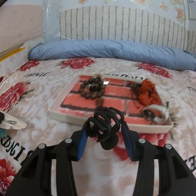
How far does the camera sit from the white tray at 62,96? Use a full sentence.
The estimated depth of the white tray at 62,96 from the camera is 28.7 cm.

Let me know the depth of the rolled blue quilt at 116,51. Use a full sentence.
The rolled blue quilt at 116,51 lies at roughly 67.5 cm from the camera.

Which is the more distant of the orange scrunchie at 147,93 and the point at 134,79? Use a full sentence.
Between the orange scrunchie at 147,93 and the point at 134,79, the one lying at greater depth is the point at 134,79.

